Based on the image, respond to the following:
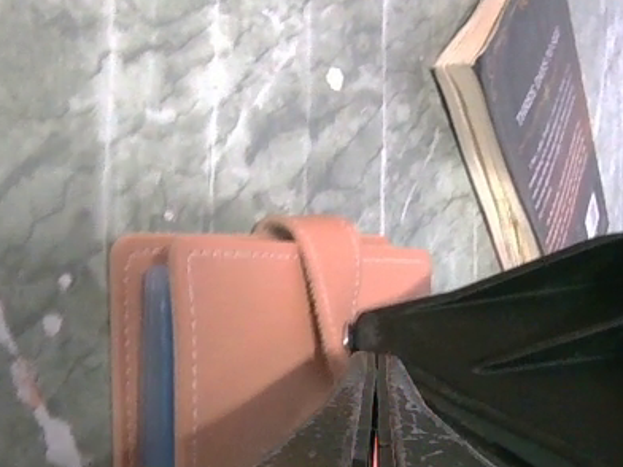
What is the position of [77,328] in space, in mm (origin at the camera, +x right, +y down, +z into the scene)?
(-48, 20, 131)

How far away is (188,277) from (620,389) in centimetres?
9.9

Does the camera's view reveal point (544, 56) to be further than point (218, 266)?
Yes

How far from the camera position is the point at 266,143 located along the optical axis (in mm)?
173

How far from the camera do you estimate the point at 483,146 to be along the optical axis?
25.5cm

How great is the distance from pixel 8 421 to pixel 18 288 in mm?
25

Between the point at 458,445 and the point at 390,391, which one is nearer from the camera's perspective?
the point at 458,445

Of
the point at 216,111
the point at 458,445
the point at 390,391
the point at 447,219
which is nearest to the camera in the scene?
the point at 458,445

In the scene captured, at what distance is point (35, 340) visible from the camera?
0.125 m

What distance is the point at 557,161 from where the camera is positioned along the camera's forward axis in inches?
12.49

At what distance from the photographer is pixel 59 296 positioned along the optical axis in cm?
12.9

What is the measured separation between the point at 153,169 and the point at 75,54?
28mm

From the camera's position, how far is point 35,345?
0.125m

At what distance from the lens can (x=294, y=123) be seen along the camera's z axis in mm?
183

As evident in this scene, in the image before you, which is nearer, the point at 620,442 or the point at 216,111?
the point at 620,442

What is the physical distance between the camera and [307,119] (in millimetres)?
187

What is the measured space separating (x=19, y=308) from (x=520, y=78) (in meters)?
0.226

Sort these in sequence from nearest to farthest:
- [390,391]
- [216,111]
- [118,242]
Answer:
[390,391] → [118,242] → [216,111]

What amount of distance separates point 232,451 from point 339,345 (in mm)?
40

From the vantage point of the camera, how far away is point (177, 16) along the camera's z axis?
0.151 metres

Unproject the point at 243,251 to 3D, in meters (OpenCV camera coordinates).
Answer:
(-0.015, 0.004, 0.144)

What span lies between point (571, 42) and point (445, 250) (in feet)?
0.559

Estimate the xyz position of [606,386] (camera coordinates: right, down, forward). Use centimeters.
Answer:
(6.8, 3.5, 13.4)
